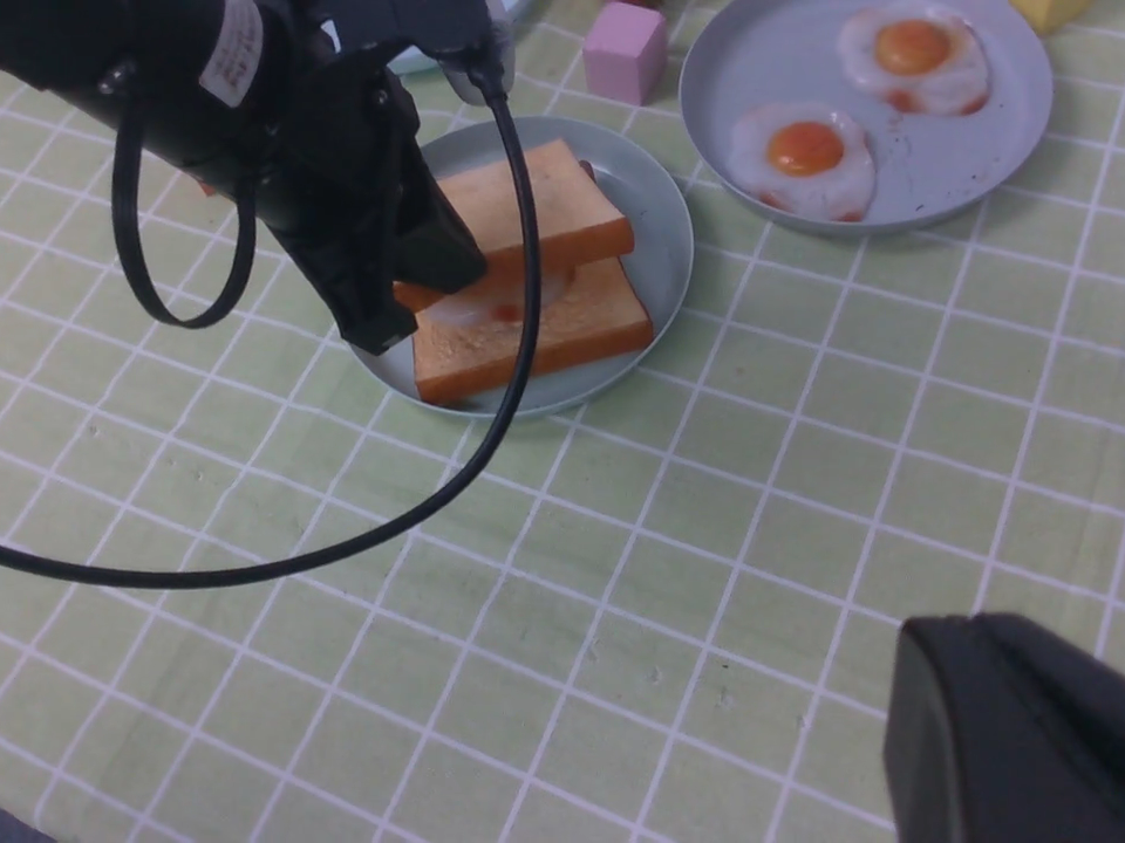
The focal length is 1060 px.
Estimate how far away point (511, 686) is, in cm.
45.6
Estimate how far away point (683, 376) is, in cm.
51.1
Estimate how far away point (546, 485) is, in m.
0.497
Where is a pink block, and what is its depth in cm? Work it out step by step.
Pixel: (627, 36)
Edges: (584, 42), (665, 62)
Apparent size = √((665 − 584)² + (62 − 42)²) = 83 px
True size ≈ 4.7 cm
Depth = focal length × true size ÷ apparent size = 1060 × 4.7 ÷ 83 = 60.0 cm
